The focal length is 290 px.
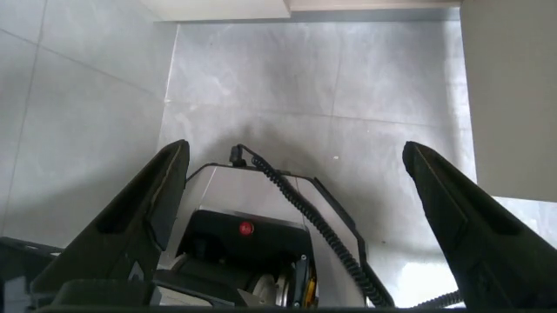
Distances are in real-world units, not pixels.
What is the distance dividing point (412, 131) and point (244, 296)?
0.566m

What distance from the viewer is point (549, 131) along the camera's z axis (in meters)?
0.325

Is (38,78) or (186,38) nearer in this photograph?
(38,78)

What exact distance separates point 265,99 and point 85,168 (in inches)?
20.20

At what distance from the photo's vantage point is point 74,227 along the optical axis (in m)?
0.715

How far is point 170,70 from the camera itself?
38.08 inches

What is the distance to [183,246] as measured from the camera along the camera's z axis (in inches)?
24.09

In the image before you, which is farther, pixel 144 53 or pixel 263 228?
pixel 144 53

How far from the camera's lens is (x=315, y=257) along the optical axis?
52.3 cm

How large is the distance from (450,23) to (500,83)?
398 mm

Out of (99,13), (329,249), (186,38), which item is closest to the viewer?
(329,249)

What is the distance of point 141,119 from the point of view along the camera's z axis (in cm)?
88.5

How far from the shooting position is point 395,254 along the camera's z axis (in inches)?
27.90

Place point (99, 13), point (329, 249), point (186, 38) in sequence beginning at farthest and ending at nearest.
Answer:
point (186, 38) > point (99, 13) > point (329, 249)

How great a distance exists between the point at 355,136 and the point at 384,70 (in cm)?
19.0

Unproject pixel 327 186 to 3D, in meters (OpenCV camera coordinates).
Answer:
(0.141, 0.085, 0.776)

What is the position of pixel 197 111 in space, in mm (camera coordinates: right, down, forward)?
(-256, -142, 927)

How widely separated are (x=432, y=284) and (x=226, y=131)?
2.259 ft

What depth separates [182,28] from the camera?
3.157 feet

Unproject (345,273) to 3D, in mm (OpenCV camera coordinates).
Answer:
(125, 211, 505)

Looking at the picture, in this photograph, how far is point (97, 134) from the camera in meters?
0.747

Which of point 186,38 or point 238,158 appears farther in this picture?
point 186,38

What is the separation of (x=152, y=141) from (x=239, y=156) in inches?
18.13
